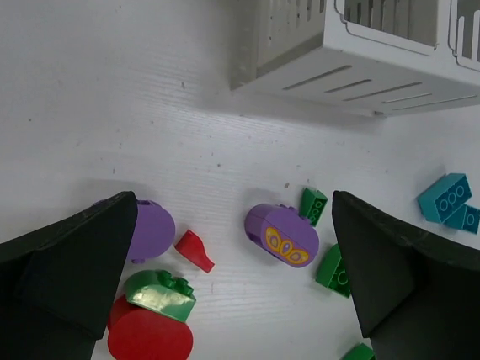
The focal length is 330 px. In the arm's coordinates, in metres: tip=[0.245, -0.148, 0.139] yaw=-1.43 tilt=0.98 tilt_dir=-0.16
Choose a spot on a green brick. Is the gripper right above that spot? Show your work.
Green brick: pixel (314, 200)
Going straight down, the gripper lands at: (172, 187)
Error right in the image ≈ 0.128 m
Error up in the image ≈ -0.015 m
Image right, in the arm's axes = (cos(yaw), sin(yaw)) = (cos(-1.43), sin(-1.43)) = (0.140, -0.990)
Image up, in the arm's axes = (-sin(yaw), cos(yaw)) = (0.990, 0.140)
Move = error right · image right + error up · image up = 0.128 · (0.140, -0.990) + (-0.015) · (0.990, 0.140) = (0.003, -0.129) m
Goal = tip + move = (0.245, -0.148) + (0.003, -0.129) = (0.248, -0.277) m
Distance to move = √(0.003² + (-0.129)²) = 0.129 m
Lined up (within 0.02 m)? 0.129 ≥ 0.02, so no
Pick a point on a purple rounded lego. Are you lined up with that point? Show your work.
Purple rounded lego: pixel (286, 234)
Going straight down, the gripper lands at: (172, 187)
Error right in the image ≈ 0.089 m
Error up in the image ≈ -0.040 m
Image right, in the arm's axes = (cos(yaw), sin(yaw)) = (cos(-1.43), sin(-1.43)) = (0.140, -0.990)
Image up, in the arm's axes = (-sin(yaw), cos(yaw)) = (0.990, 0.140)
Move = error right · image right + error up · image up = 0.089 · (0.140, -0.990) + (-0.040) · (0.990, 0.140) = (-0.027, -0.094) m
Goal = tip + move = (0.245, -0.148) + (-0.027, -0.094) = (0.218, -0.242) m
Distance to move = √((-0.027)² + (-0.094)²) = 0.098 m
Lined up (within 0.02 m)? 0.098 ≥ 0.02, so no
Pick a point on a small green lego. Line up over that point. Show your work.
Small green lego: pixel (157, 292)
Going straight down, the gripper lands at: (172, 187)
Error right in the image ≈ -0.018 m
Error up in the image ≈ -0.074 m
Image right, in the arm's axes = (cos(yaw), sin(yaw)) = (cos(-1.43), sin(-1.43)) = (0.140, -0.990)
Image up, in the arm's axes = (-sin(yaw), cos(yaw)) = (0.990, 0.140)
Move = error right · image right + error up · image up = -0.018 · (0.140, -0.990) + (-0.074) · (0.990, 0.140) = (-0.076, 0.007) m
Goal = tip + move = (0.245, -0.148) + (-0.076, 0.007) = (0.169, -0.141) m
Distance to move = √((-0.076)² + 0.007²) = 0.076 m
Lined up before moving (within 0.02 m)? 0.076 ≥ 0.02, so no
